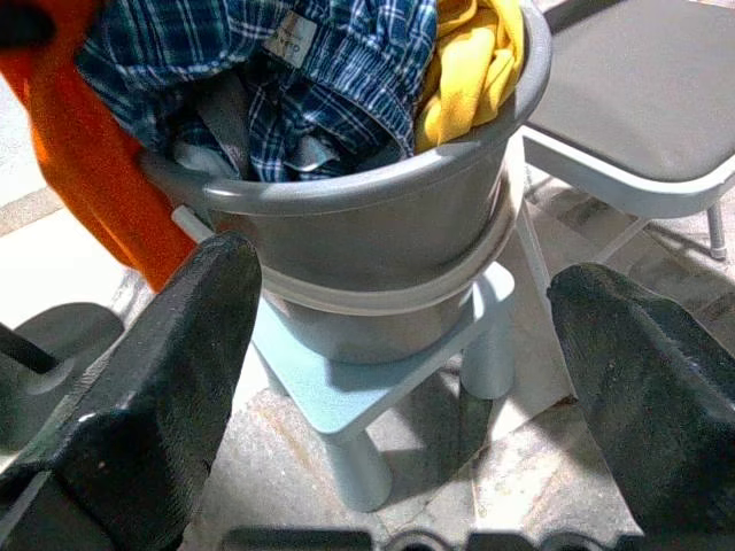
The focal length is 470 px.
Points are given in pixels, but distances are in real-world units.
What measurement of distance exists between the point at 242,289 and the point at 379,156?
0.677ft

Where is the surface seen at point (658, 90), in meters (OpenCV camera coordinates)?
(0.343, -0.214, 0.546)

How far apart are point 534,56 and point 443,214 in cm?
10.8

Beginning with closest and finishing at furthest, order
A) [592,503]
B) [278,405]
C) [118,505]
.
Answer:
[118,505] < [592,503] < [278,405]

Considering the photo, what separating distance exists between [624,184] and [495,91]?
309mm

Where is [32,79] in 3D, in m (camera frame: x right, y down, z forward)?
(-0.172, -0.099, 0.239)

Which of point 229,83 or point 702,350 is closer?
point 702,350

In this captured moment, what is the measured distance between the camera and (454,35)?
0.866 feet

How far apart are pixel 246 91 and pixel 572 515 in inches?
28.08

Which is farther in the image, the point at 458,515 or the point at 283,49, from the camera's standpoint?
the point at 458,515

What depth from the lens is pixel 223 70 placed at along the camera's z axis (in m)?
0.266

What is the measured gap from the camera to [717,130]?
19.24 inches

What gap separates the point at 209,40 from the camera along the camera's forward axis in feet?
0.759

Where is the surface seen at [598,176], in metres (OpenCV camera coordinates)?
(0.253, -0.104, 0.507)

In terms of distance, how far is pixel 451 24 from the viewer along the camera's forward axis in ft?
0.858

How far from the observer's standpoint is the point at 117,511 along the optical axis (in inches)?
2.42

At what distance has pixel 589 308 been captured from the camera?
89 millimetres

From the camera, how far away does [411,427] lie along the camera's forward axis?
2.595 ft

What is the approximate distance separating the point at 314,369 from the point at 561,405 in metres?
0.457

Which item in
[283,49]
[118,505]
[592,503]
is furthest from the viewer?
[592,503]

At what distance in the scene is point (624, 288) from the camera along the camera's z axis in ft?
0.270

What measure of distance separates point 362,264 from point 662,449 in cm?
24.1
